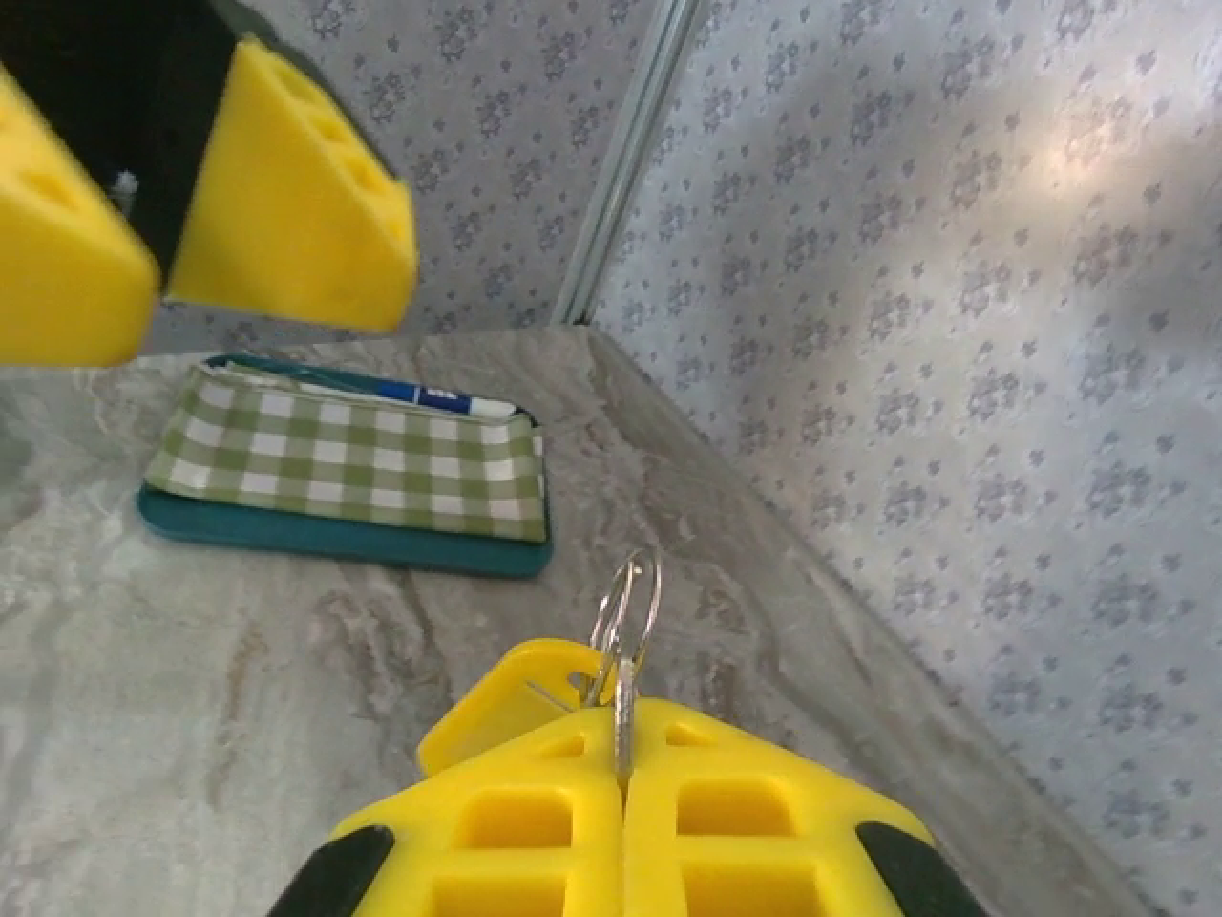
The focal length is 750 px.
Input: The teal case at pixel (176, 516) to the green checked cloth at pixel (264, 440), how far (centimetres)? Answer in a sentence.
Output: distance from the teal case at pixel (176, 516) to the green checked cloth at pixel (264, 440) is roughly 10.4 cm
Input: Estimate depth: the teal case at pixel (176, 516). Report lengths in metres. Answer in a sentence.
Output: The distance from the camera to the teal case at pixel (176, 516) is 0.524 m.
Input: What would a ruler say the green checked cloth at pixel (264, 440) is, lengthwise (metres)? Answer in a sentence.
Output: In the real world, the longest dimension of the green checked cloth at pixel (264, 440) is about 0.298 m.
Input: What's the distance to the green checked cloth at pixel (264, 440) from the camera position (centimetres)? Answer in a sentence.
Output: The z-distance from the camera to the green checked cloth at pixel (264, 440) is 60.8 cm.
